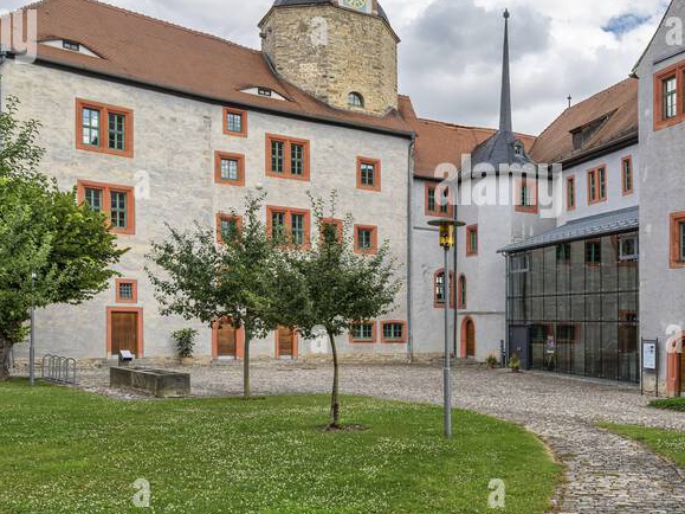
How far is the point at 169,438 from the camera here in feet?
48.4

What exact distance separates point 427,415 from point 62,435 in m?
7.71

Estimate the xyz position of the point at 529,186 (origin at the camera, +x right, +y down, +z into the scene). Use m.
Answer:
(11.12, -4.19, 43.37)

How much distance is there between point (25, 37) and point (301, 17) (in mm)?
15621

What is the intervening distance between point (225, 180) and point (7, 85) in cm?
1041

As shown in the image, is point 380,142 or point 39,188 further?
point 380,142

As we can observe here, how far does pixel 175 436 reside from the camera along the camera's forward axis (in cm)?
1501

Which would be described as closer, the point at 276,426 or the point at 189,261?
the point at 276,426

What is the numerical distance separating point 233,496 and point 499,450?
522 centimetres

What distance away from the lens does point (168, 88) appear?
128ft

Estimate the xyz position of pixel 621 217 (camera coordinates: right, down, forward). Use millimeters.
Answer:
(12619, -1792, 32337)

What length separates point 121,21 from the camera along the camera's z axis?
4216 cm

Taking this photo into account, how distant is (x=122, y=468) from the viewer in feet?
39.2

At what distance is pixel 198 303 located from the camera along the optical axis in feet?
73.1

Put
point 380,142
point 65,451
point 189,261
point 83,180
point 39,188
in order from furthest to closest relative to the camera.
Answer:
1. point 380,142
2. point 83,180
3. point 39,188
4. point 189,261
5. point 65,451

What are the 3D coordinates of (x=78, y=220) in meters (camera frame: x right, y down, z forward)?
(-8.43, -1.23, 27.31)

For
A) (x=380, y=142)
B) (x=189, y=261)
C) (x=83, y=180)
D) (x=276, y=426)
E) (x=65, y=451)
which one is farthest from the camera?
(x=380, y=142)

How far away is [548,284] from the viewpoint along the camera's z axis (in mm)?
36713

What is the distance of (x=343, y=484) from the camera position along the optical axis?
10.1m

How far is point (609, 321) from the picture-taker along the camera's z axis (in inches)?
1238

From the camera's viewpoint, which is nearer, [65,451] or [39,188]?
[65,451]

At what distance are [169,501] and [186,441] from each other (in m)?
4.93

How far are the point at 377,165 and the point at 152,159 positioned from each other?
13.0m
